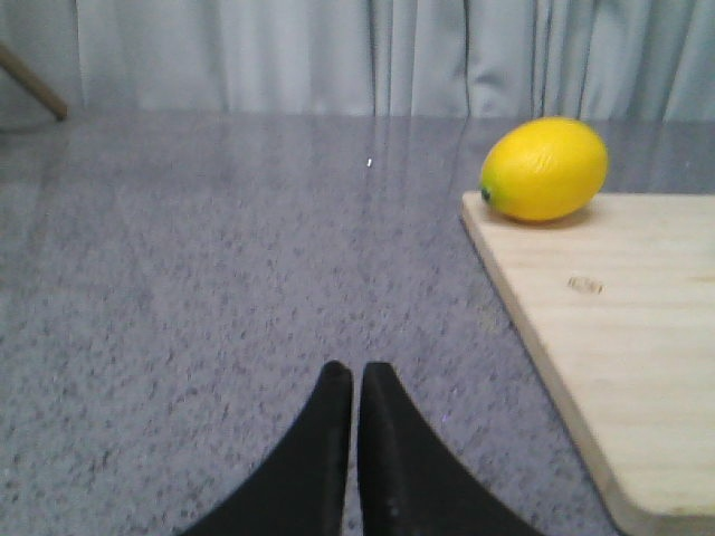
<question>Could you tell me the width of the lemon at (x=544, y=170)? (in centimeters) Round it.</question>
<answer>8 cm</answer>
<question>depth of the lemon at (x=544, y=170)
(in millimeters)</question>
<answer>334 mm</answer>
